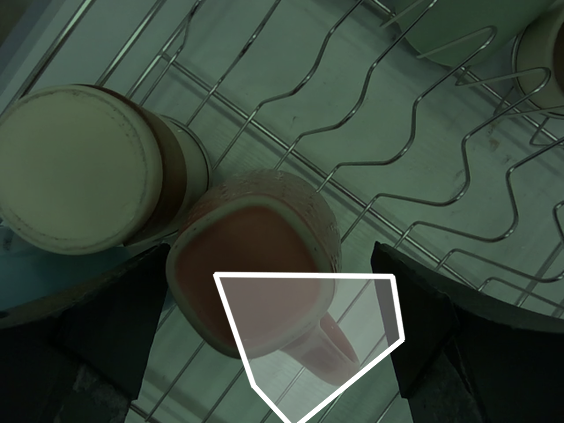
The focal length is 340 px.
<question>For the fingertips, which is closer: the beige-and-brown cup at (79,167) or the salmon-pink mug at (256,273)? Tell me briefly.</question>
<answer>The salmon-pink mug is nearest.</answer>
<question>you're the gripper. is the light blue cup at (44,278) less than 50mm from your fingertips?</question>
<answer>Nope.</answer>
